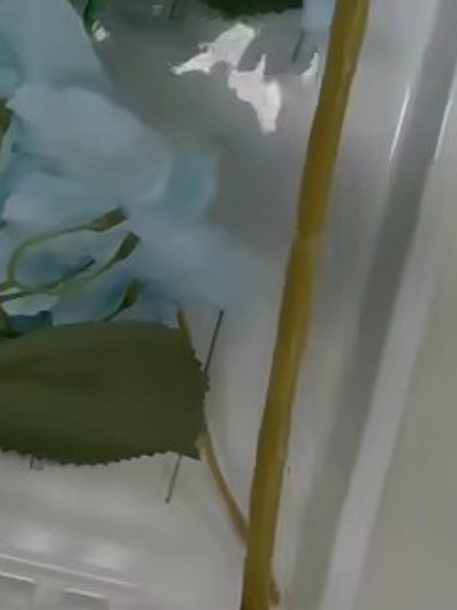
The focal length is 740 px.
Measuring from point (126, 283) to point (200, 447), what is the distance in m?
0.087

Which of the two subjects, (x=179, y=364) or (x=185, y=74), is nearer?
(x=179, y=364)

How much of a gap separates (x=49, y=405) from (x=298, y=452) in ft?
0.329

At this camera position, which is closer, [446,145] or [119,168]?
[119,168]

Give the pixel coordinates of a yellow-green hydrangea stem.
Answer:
(303, 251)

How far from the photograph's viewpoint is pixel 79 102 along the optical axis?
0.167 metres

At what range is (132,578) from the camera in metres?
0.272

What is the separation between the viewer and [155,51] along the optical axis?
0.288 m

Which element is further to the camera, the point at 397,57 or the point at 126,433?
the point at 397,57

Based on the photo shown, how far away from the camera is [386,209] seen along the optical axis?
295 millimetres

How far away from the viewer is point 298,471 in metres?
0.284

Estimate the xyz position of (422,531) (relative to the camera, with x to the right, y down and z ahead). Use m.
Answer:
(0.079, 0.092, 0.300)

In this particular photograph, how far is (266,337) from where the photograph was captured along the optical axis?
0.937ft

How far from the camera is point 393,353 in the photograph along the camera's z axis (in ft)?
0.865

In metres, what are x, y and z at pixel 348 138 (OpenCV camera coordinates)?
(0.049, -0.068, 0.298)

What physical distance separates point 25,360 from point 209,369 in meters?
0.086

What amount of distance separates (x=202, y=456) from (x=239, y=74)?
5.92 inches

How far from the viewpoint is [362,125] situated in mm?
299
